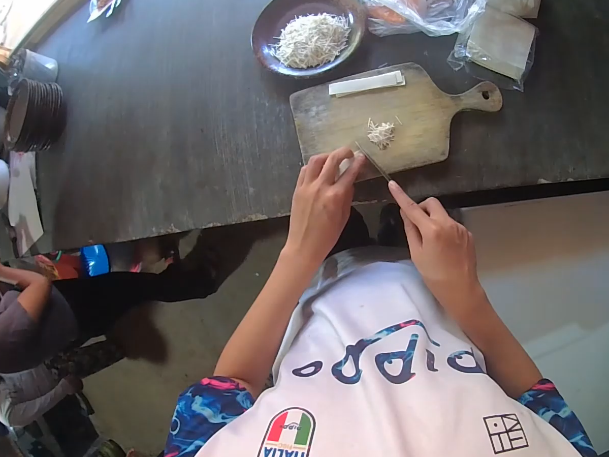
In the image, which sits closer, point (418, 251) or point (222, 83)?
point (418, 251)

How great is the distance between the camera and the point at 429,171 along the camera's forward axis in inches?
17.03

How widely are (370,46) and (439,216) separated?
0.296 m

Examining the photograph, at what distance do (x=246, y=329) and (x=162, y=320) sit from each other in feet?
5.763

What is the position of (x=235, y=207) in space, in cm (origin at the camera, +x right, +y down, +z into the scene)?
(-11.5, -3.4, 51.1)

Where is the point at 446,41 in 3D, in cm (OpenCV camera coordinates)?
(21.5, -29.7, 39.1)

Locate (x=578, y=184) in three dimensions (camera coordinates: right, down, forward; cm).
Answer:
(46.4, -7.6, 37.6)

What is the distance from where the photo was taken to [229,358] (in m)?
0.421

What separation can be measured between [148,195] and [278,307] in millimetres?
352

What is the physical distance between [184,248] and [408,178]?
5.038 feet

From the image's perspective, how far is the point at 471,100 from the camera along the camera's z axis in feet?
1.274

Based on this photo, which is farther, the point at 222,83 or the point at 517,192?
the point at 222,83

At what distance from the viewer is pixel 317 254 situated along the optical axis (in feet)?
1.349

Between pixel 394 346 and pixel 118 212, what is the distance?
59.4 centimetres

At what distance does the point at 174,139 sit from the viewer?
0.533m

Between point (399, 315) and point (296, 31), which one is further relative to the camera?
point (296, 31)

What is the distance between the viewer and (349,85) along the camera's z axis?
16.82 inches

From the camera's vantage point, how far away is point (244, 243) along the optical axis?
158.0 centimetres

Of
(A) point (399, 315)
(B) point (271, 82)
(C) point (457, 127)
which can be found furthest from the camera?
(B) point (271, 82)

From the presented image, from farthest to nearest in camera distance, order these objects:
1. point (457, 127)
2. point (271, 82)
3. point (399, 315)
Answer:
point (271, 82) > point (457, 127) > point (399, 315)

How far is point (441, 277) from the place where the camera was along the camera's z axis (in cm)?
33.7

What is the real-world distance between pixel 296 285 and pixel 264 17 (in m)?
0.445

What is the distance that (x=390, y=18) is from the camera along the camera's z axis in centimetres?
39.5
